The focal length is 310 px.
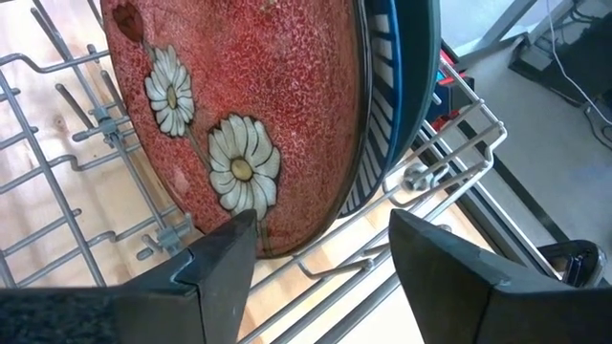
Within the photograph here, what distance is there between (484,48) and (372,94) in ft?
6.73

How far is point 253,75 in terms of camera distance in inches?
5.89

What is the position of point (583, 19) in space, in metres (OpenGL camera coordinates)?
(1.395, 0.748, -1.548)

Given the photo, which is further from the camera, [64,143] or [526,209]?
[526,209]

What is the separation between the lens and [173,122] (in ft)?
0.71

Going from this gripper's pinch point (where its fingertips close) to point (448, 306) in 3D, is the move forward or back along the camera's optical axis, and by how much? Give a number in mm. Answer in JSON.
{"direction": "back", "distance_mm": 36}

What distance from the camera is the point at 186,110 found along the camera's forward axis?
203 mm

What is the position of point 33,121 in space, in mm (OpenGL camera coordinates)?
(-221, 39, -252)

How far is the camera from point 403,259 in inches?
3.75

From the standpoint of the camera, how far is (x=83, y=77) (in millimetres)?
257

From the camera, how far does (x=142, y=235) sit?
0.23 m

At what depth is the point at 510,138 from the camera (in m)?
1.55

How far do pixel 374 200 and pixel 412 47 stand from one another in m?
0.19

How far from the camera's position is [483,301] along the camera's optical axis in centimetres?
6.1

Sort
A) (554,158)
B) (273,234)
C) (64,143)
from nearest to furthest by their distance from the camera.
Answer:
(273,234)
(64,143)
(554,158)

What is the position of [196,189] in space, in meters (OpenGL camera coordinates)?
(-0.075, -0.014, -0.215)

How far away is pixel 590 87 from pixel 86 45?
226.6 cm

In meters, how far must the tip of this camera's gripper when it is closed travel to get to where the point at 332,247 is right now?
0.15

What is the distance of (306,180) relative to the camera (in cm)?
14.3

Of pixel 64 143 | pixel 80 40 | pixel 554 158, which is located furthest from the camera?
pixel 554 158

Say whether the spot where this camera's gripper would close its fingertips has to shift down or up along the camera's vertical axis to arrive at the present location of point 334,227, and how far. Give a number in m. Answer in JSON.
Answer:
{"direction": "down", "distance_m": 0.031}

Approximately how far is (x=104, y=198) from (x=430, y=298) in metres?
0.24

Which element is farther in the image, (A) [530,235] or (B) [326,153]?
(A) [530,235]

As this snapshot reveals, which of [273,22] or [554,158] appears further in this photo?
[554,158]

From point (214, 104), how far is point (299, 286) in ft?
0.47

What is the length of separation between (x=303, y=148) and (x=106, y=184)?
183 millimetres

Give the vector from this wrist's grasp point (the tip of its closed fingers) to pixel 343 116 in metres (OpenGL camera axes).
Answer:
(0.004, 0.038, -0.004)
